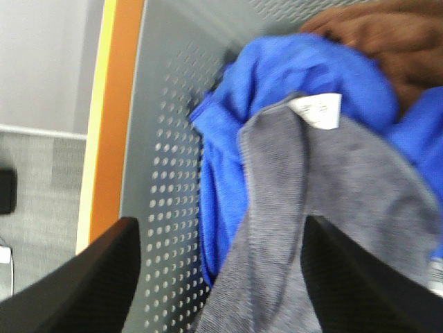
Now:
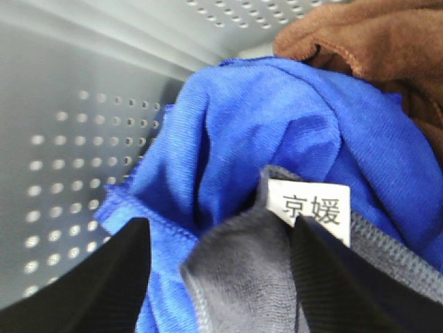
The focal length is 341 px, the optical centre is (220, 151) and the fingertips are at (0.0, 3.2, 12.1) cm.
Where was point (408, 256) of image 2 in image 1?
[374, 138]
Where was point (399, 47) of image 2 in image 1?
[375, 33]
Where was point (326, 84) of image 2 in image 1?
[331, 49]
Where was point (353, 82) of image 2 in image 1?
[347, 49]
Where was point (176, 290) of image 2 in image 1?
[233, 166]
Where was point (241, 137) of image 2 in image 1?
[279, 77]
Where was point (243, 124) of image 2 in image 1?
[280, 70]
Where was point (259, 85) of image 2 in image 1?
[290, 48]
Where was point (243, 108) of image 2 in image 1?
[280, 61]
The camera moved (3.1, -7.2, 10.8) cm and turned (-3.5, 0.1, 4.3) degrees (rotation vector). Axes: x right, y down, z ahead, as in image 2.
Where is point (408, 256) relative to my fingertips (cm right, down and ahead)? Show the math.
Same point in image 1: (374, 138)
Lens distortion: small
Corrected for the turn = (374, 138) rotated by (3.5, -0.1, -4.3) degrees = (372, 106)
Disparity in y = 106 - 256 = -150 px
Pixels from centre = 106 - 151 = -45 px
Depth = (focal length × move down - pixels from centre × move ahead) / disparity = (341 × (-7.2) - (-45) × 10.8) / (-150) = (-2455.2 - (-486)) / (-150) = -1969.2 / (-150) = 13.1 cm
Right of the camera = (x - centre x) × depth / focal length = (408 - 220) × 13.1 / 341 = 7.2 cm
Down from the camera = (y - centre y) × depth / focal length = (256 - 151) × 13.1 / 341 = 4.0 cm
From the fingertips = (right, down, depth) - fingertips = (7.2, 4.0, 13.1) - (0.0, 3.2, 12.1) = (7.2, 0.8, 1.0) cm
Between the fingers? no
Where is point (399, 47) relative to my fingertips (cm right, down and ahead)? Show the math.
Same point in image 1: (375, 33)
Lens distortion: small
Corrected for the turn = (375, 33) rotated by (3.5, -0.1, -4.3) degrees = (368, -2)
Disparity in y = -2 - 47 = -49 px
Pixels from centre = -2 - 151 = -153 px
Depth = (focal length × move down - pixels from centre × move ahead) / disparity = (341 × (-7.2) - (-153) × 10.8) / (-49) = (-2455.2 - (-1652.4)) / (-49) = -802.8 / (-49) = 16.4 cm
Right of the camera = (x - centre x) × depth / focal length = (399 - 220) × 16.4 / 341 = 8.6 cm
Down from the camera = (y - centre y) × depth / focal length = (47 - 151) × 16.4 / 341 = -5.0 cm
From the fingertips = (right, down, depth) - fingertips = (8.6, -5.0, 16.4) - (0.0, 3.2, 12.1) = (8.6, -8.2, 4.3) cm
Between the fingers? no
